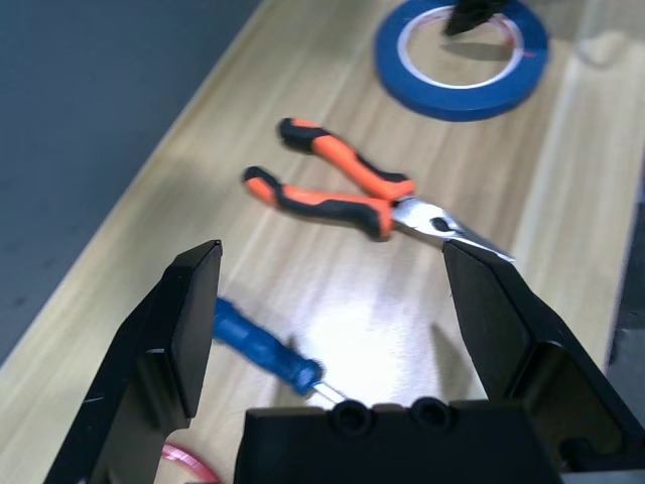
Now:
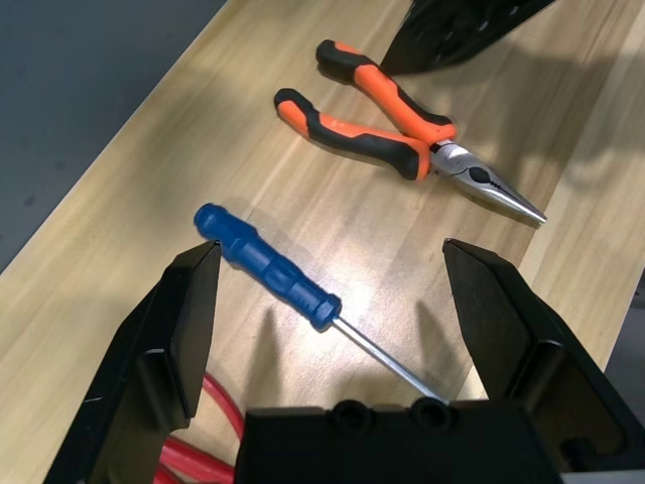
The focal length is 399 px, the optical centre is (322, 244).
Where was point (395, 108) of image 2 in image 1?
[354, 171]
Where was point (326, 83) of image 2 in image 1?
[289, 157]
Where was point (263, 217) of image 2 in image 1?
[241, 290]
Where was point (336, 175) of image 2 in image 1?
[306, 242]
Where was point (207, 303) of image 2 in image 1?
on the gripper
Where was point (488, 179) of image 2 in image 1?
[451, 228]
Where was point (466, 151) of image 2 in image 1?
[426, 204]
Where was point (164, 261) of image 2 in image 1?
hidden
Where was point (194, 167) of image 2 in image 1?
[173, 250]
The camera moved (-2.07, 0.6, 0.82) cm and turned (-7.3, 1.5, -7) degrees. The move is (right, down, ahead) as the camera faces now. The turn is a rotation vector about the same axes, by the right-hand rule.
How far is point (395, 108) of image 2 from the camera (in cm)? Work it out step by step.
In image 1: (354, 171)
Lens distortion: small
Corrected for the turn = (354, 171) rotated by (7.3, -1.5, 7) degrees = (356, 121)
Disparity in x = 356 - 395 = -39 px
Pixels from centre = 356 - 322 = 34 px
Depth = (focal length * move right - pixels from centre * move ahead) / disparity = (399 * (-2.07) - 34 * 0.82) / (-39) = (-825.93 - 27.88) / (-39) = -853.81 / (-39) = 21.9 cm
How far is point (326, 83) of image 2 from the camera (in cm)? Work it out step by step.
In image 1: (289, 157)
Lens distortion: small
Corrected for the turn = (289, 157) rotated by (7.3, -1.5, 7) degrees = (292, 98)
Disparity in x = 292 - 326 = -34 px
Pixels from centre = 292 - 322 = -30 px
Depth = (focal length * move right - pixels from centre * move ahead) / disparity = (399 * (-2.07) - (-30) * 0.82) / (-34) = (-825.93 - (-24.6)) / (-34) = -801.33 / (-34) = 23.6 cm
